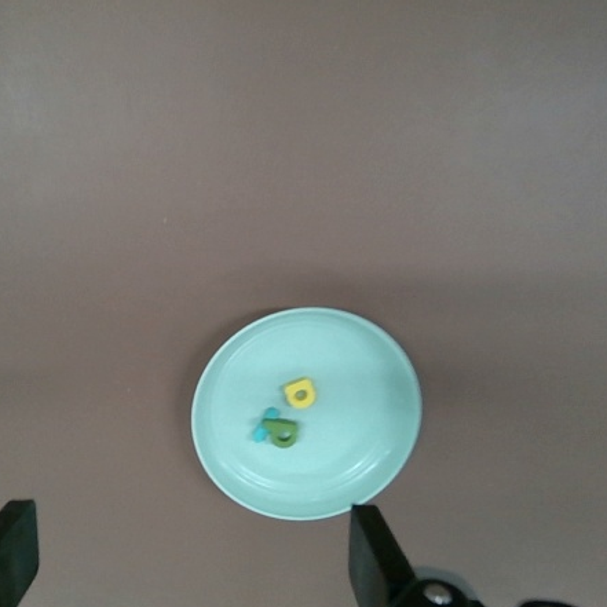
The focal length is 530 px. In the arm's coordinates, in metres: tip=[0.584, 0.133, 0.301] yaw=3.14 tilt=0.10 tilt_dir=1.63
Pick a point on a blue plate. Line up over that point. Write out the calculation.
Blue plate: at (357, 437)
Going straight down, the gripper lands at: (214, 313)
Error right in the image: about 0.128 m
Error up in the image: about -0.117 m
Image right, in the arm's axes = (cos(yaw), sin(yaw)) = (cos(3.14), sin(3.14)) = (-1.000, 0.002)
Image up, in the arm's axes = (-sin(yaw), cos(yaw)) = (-0.002, -1.000)
Move = error right * image right + error up * image up = 0.128 * (-1.000, 0.002) + (-0.117) * (-0.002, -1.000) = (-0.128, 0.117) m
Goal = tip + move = (0.584, 0.133) + (-0.128, 0.117) = (0.456, 0.250) m
Length of the move = sqrt((-0.128)^2 + 0.117^2) = 0.173 m
Lined up to begin with (within 0.02 m)? 0.173 >= 0.02, so no
